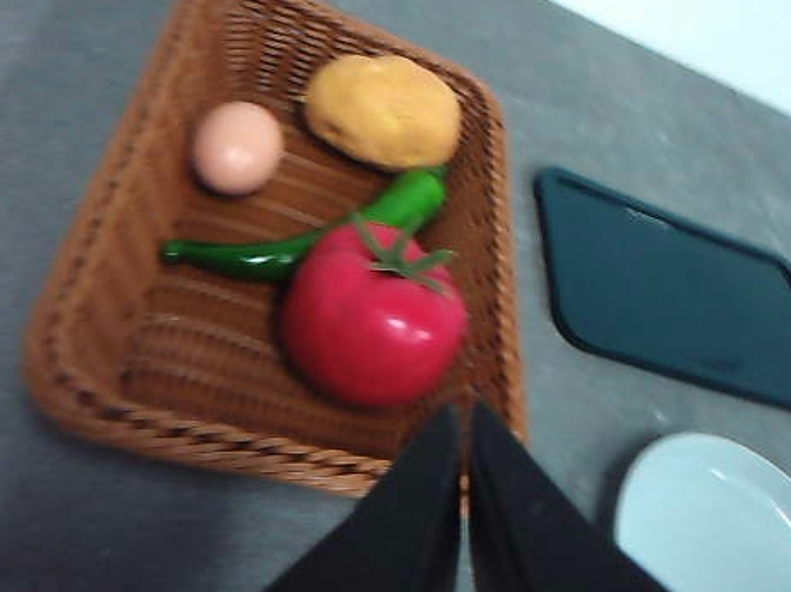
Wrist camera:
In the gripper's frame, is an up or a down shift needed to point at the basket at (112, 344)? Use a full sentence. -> To aim directly at the basket at (112, 344), the end effector must shift, in its own frame, down.
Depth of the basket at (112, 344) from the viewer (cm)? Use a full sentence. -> The basket at (112, 344) sits 30.7 cm from the camera.
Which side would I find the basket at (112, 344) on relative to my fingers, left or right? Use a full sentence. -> The basket at (112, 344) lies to the gripper's left.
